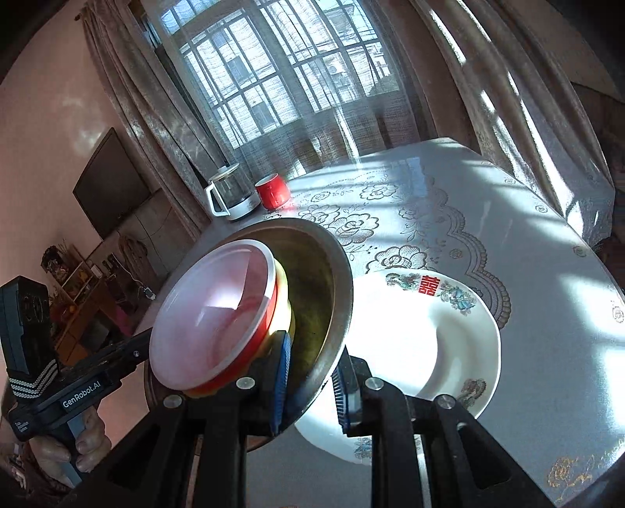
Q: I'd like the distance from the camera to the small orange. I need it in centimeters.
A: I can't find the small orange in this picture.
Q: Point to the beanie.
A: No beanie in view, so I can't say.
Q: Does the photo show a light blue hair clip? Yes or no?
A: No.
